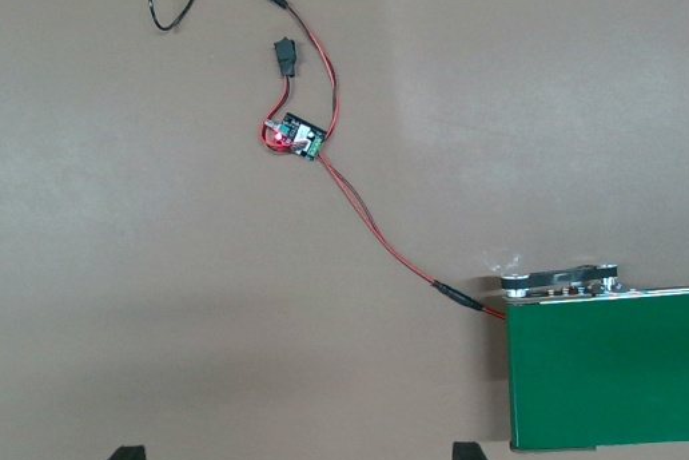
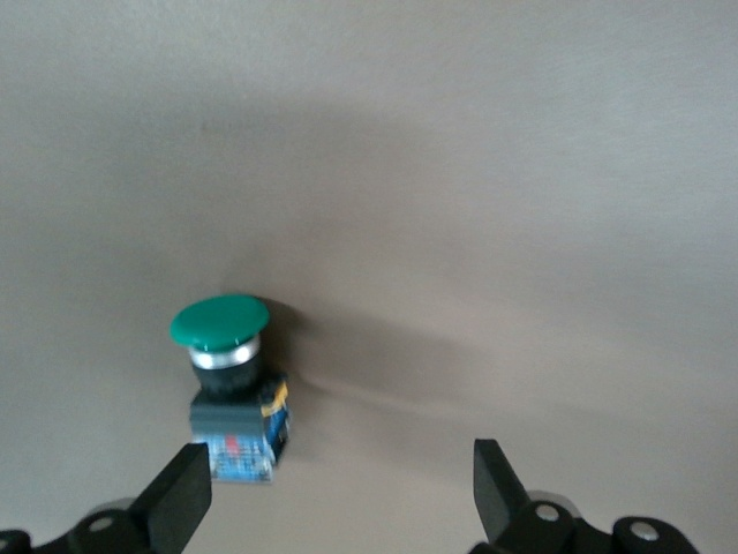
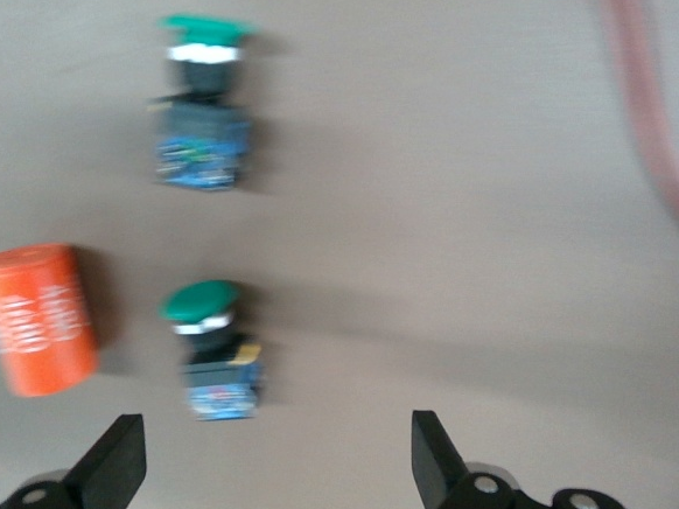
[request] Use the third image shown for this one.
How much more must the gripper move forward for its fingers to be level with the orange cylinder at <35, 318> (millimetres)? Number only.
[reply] 89
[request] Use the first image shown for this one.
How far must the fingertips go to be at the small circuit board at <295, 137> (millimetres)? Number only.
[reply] 440
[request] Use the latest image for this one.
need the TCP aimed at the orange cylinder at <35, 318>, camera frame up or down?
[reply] up
